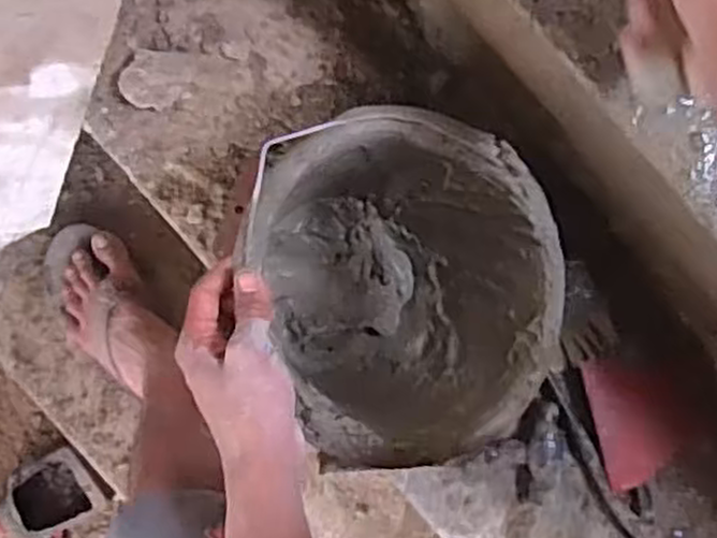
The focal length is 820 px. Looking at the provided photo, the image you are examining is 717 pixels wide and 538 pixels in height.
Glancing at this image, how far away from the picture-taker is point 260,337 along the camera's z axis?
0.51 metres

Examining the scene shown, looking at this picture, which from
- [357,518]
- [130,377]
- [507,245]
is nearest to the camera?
[507,245]

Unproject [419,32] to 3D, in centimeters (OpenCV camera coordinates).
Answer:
(5.2, -21.3, 76.0)

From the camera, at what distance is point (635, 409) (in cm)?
77.9

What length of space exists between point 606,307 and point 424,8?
1.019 ft

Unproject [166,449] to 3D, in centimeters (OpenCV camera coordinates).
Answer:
(-16.5, 15.5, 68.4)

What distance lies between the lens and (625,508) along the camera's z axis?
781 mm

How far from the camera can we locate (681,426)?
788 millimetres

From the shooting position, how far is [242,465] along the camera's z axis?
490 millimetres

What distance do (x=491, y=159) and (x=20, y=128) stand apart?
1.390ft

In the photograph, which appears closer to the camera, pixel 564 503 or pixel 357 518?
pixel 564 503

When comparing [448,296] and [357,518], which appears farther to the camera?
[357,518]

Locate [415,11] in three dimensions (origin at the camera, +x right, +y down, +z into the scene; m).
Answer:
(0.049, -0.231, 0.757)

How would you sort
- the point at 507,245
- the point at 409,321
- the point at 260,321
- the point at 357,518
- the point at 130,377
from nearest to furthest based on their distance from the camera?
the point at 260,321 < the point at 507,245 < the point at 409,321 < the point at 130,377 < the point at 357,518

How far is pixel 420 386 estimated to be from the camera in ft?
2.27

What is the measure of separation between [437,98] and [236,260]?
0.30m

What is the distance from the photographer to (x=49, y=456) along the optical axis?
1.22 metres

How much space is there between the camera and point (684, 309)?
2.533 ft

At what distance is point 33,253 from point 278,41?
478 mm

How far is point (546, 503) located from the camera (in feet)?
2.55

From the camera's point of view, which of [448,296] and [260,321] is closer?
[260,321]

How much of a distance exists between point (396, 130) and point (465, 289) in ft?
0.59

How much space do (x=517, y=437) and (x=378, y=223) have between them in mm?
232
